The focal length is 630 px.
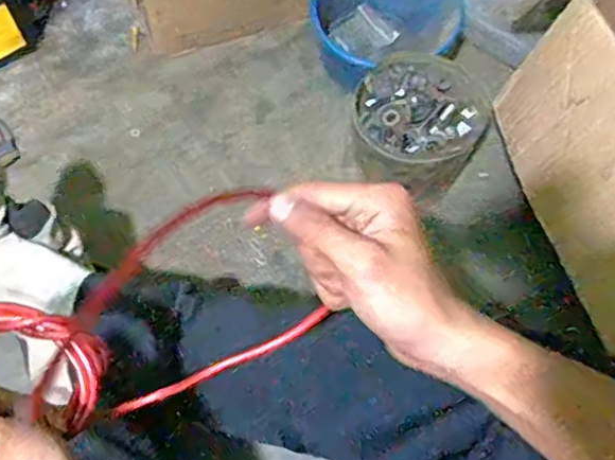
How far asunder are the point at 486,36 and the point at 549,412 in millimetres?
624

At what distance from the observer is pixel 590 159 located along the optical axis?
0.643 metres

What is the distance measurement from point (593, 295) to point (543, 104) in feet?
0.676

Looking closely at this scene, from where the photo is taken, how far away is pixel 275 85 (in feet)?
2.551

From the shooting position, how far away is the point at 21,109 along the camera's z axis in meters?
0.795

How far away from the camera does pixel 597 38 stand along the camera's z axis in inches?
24.76

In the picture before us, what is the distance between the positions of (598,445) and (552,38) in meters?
0.493

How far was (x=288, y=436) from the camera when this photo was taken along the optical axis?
1.635ft

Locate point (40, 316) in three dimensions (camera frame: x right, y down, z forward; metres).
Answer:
(-0.170, 0.054, 0.382)

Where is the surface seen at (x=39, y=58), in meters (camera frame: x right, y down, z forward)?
(-0.359, -0.229, 0.798)

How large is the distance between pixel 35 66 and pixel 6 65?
42 millimetres

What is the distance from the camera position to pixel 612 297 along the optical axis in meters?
0.658

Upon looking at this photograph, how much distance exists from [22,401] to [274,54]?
1.972ft

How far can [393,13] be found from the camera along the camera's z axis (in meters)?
0.859

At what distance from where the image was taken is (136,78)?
75.5 cm

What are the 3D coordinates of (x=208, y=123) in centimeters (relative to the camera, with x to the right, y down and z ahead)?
(-12.5, -13.2, 76.2)

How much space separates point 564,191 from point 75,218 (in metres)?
0.559

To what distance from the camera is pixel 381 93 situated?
720mm

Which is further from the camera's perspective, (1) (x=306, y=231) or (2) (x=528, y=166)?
(2) (x=528, y=166)
